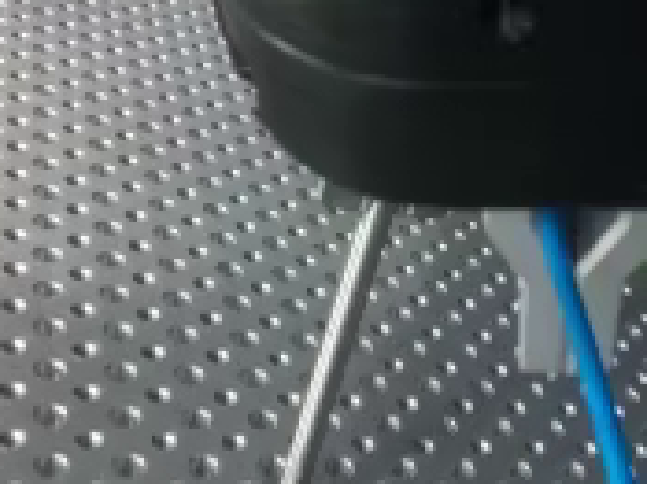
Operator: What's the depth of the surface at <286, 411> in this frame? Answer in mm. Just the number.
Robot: 351
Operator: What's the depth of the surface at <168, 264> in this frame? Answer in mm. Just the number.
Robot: 407
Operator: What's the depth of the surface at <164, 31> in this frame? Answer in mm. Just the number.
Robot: 576
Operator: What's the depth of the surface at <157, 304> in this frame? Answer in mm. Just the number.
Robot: 383
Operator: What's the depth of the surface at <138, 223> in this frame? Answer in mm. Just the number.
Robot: 422
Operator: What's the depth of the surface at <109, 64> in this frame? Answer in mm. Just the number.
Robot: 528
